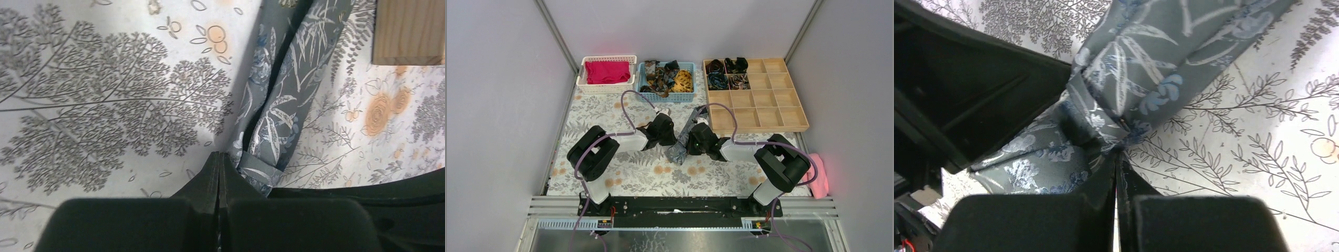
- What's the camera's distance to the point at (1017, 93)? (Unit: m) Just the number.
= 0.122
- What's the camera's distance to the point at (1159, 107)? (Unit: m) Just the number.
= 0.123
- What's the camera's distance to the point at (1141, 10)? (Unit: m) Just the number.
= 0.110
- What's the camera's distance to the point at (1325, 92)? (Unit: m) Just the number.
= 0.101
- What's the camera's distance to the point at (1148, 104)? (Unit: m) Just the number.
= 0.123
- What's the camera's distance to the point at (1295, 145)? (Unit: m) Just the number.
= 0.110
- Estimate how far the point at (1148, 104) lies from the point at (1017, 93) in the physical scene. (Unit: m) Just the number.
= 0.070
